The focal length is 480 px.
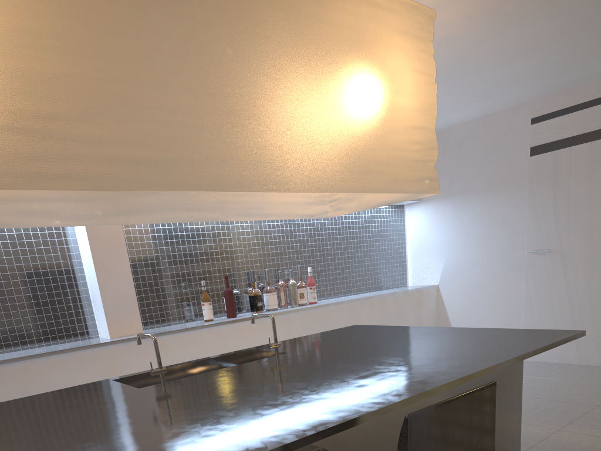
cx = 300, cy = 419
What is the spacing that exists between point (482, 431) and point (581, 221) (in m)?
2.05

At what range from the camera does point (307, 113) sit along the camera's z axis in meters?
1.00

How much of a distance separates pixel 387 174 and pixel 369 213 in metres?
1.66

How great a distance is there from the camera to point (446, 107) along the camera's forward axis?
220 centimetres

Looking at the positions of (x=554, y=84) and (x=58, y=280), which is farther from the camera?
(x=554, y=84)

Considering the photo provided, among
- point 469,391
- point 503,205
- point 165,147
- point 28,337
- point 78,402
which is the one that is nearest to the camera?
point 469,391

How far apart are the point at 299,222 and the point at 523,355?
1.70 metres

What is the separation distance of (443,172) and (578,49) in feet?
3.23

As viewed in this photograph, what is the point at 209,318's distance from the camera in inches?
81.9

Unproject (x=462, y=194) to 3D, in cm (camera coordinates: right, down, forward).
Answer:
(88, -122, 261)

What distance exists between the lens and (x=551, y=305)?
2.41 m

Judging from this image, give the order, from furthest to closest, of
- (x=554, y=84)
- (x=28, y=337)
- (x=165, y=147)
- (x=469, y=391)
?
(x=554, y=84) → (x=28, y=337) → (x=165, y=147) → (x=469, y=391)

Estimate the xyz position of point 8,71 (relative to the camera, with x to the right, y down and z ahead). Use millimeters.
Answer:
(-409, -487, 677)

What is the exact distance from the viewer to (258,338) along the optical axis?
84.3 inches

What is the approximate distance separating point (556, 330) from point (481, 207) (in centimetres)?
158

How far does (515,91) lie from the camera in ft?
6.88

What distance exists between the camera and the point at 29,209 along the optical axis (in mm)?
1089

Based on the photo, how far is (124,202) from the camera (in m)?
1.21

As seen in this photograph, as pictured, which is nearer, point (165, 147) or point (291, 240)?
point (165, 147)

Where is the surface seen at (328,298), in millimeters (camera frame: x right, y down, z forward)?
(155, -664, 2634)

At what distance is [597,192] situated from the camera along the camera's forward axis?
2133 mm

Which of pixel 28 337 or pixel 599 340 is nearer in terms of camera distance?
pixel 28 337

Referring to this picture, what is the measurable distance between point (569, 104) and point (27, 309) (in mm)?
2415
